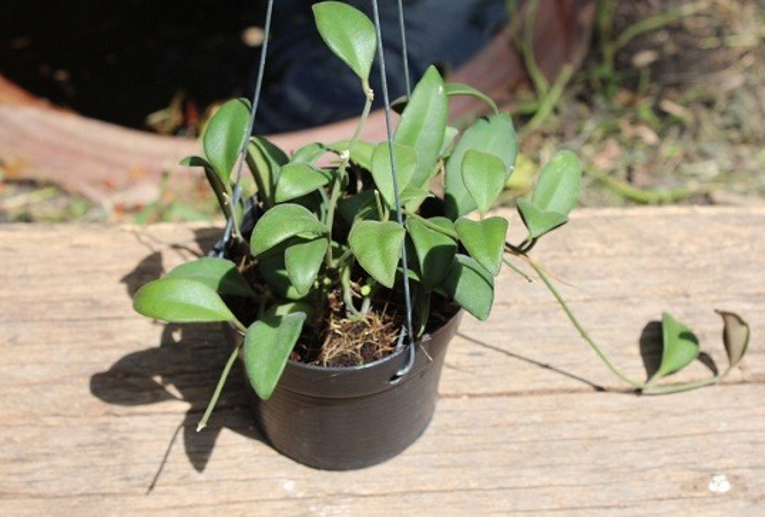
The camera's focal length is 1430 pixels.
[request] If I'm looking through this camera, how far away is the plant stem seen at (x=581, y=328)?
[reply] From the lens, the plant stem seen at (x=581, y=328) is about 83 centimetres away.
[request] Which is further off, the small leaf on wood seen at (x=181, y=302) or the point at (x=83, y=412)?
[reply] Checking the small leaf on wood seen at (x=181, y=302) against the point at (x=83, y=412), the farther from the camera turns out to be the point at (x=83, y=412).
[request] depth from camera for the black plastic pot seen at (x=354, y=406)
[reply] Seen from the camera, the black plastic pot seen at (x=354, y=406) lies at a depth of 75 centimetres.
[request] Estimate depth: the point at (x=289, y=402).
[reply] Relative to the camera, the point at (x=289, y=402) sits at a depth of 75 centimetres.
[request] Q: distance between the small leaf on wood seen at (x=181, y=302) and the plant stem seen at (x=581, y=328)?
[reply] Between the small leaf on wood seen at (x=181, y=302) and the plant stem seen at (x=581, y=328), the distance is 25 centimetres.
